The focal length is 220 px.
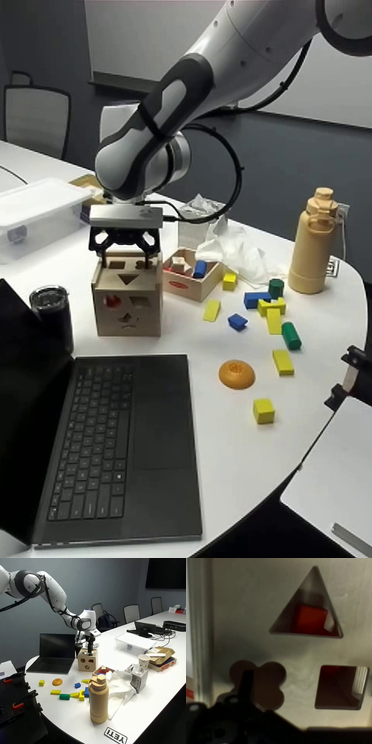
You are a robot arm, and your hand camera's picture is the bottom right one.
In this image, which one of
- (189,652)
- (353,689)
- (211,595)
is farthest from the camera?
(189,652)

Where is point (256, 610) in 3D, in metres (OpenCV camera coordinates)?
(-0.013, -0.023, 0.129)

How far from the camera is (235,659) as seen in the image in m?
0.136

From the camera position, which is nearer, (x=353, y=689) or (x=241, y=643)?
(x=241, y=643)

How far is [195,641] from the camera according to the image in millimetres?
125

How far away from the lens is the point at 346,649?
0.143 m

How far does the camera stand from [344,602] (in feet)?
0.438

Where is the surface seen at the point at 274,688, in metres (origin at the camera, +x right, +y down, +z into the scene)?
(-0.003, 0.024, 0.144)

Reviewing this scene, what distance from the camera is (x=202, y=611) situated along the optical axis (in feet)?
0.392

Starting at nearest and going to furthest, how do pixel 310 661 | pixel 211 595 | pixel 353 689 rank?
pixel 211 595, pixel 310 661, pixel 353 689

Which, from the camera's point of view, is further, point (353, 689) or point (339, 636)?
point (353, 689)

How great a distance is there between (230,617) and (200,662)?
3.1cm

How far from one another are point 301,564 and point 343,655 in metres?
0.061

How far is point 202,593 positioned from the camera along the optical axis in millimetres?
116

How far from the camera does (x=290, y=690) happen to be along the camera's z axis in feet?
0.481

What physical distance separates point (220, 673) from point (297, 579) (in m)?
0.072

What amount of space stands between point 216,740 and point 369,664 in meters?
0.105

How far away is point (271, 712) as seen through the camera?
97 mm

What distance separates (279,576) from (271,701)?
7.8 cm

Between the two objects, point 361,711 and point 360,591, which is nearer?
point 360,591

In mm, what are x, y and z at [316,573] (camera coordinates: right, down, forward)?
(22, -45, 131)

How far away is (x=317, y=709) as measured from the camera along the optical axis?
15.4 cm
